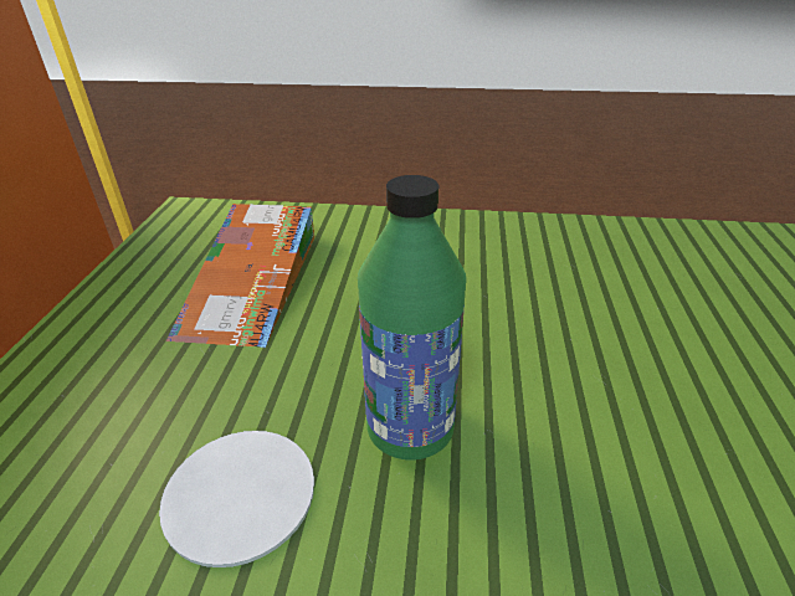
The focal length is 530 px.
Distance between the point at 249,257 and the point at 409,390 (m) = 0.306 m
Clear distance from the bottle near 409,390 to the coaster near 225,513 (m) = 0.050 m
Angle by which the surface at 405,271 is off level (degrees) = 62 deg
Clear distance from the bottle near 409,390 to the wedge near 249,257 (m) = 0.129 m
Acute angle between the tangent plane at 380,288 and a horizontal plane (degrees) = 62 deg
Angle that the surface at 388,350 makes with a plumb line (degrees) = 0 deg
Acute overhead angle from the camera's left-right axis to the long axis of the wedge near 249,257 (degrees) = 84 deg
